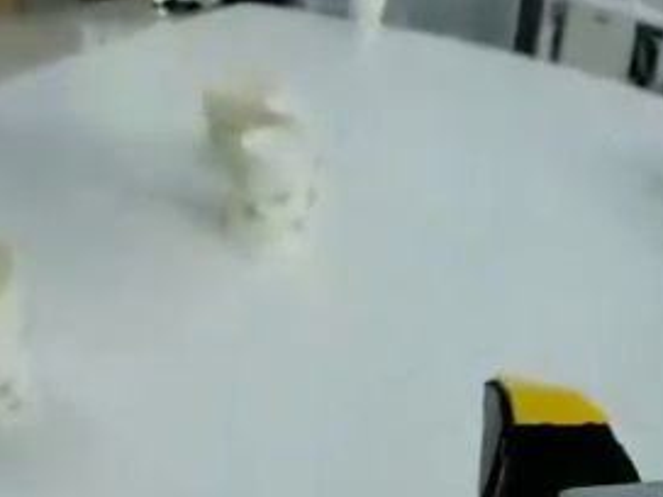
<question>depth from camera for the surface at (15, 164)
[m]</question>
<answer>Approx. 0.447m</answer>
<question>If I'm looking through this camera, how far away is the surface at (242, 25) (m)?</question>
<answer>Approx. 0.986m</answer>
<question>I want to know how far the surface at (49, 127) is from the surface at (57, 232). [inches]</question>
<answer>Approx. 8.8in</answer>
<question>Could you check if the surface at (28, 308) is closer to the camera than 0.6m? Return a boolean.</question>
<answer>True</answer>
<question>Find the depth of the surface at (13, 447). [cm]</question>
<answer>Approx. 22.1cm</answer>
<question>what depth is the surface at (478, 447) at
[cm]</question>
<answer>Approx. 27.3cm</answer>
